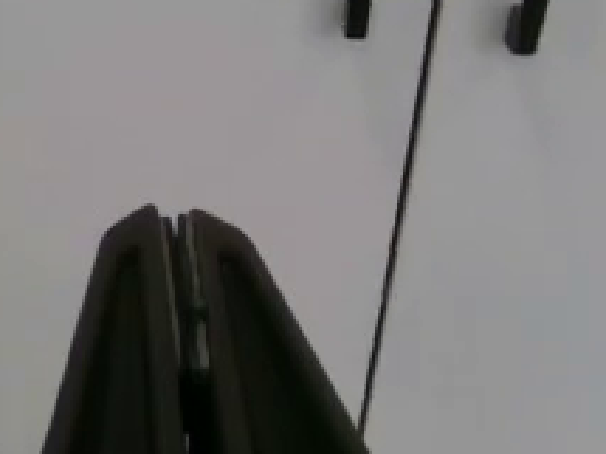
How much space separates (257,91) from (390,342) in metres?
0.189

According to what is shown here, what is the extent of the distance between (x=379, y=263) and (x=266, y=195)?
0.081 meters

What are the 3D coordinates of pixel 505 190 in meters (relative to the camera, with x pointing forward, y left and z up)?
(0.550, -0.110, 0.019)

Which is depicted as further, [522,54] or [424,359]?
[424,359]

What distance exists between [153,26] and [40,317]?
219 mm

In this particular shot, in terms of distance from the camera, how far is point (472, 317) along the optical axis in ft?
1.951

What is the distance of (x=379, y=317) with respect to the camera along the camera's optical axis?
0.599 metres

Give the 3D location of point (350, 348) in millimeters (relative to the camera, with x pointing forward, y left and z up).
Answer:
(609, -29, -79)

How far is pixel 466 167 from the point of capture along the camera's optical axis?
1.783 ft

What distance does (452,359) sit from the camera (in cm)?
61.2

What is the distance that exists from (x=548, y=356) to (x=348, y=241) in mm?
147

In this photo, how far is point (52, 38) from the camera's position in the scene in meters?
0.506

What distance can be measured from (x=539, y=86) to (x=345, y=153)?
10.5cm

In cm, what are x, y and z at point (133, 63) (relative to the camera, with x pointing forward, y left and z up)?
(51.3, 9.4, 9.1)

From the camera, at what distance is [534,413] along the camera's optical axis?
0.631 meters

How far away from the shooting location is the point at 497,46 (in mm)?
509

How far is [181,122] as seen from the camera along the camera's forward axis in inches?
20.91

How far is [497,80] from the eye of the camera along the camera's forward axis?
1.697 ft

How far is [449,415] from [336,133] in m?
0.217
